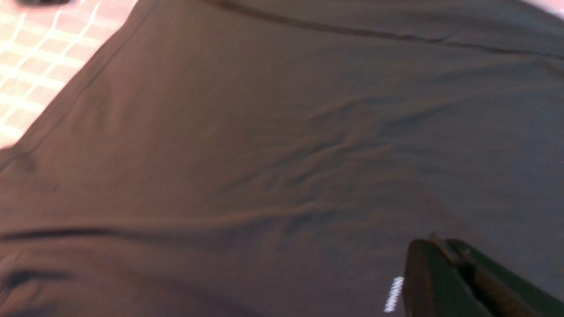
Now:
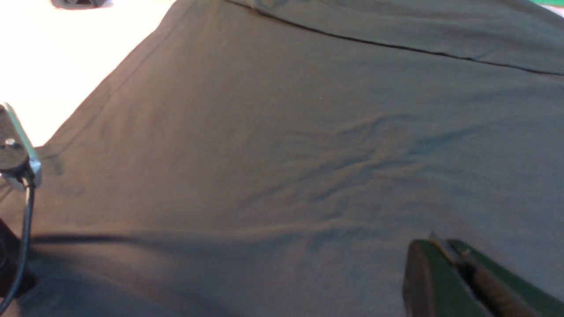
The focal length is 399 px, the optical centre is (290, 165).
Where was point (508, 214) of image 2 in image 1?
[475, 188]
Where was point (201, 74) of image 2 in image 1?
[172, 66]
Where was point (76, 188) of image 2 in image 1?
[50, 186]
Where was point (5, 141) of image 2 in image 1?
out of view
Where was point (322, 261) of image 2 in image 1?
[299, 243]
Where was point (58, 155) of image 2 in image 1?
[30, 153]
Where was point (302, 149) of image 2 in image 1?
[276, 136]
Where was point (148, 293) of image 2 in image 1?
[129, 285]
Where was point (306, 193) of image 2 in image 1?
[282, 178]
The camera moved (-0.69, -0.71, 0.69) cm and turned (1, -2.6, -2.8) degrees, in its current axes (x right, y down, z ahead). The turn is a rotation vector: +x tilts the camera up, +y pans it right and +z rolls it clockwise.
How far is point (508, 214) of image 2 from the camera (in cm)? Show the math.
Match in image 1: (475, 188)
Lens distortion: small
Corrected for the turn = (475, 188) rotated by (-1, 2.6, 2.8) degrees = (496, 205)
Disparity in x = 496 − 508 = -12 px
Pixels from centre = 496 − 290 = 206 px
Depth = (focal length × move right − pixels from centre × move ahead) ÷ disparity = (399 × (-0.69) − 206 × 0.69) ÷ (-12) = (-275.31 − 142.14) ÷ (-12) = -417.45 ÷ (-12) = 34.8 cm
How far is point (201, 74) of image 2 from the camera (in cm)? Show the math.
Match in image 1: (172, 66)
Lens distortion: small
Corrected for the turn = (172, 66) rotated by (-1, 2.6, 2.8) degrees = (197, 69)
Disparity in y = 69 − 74 = -5 px, too small to triangulate
Estimated depth ≈ 50.4 cm
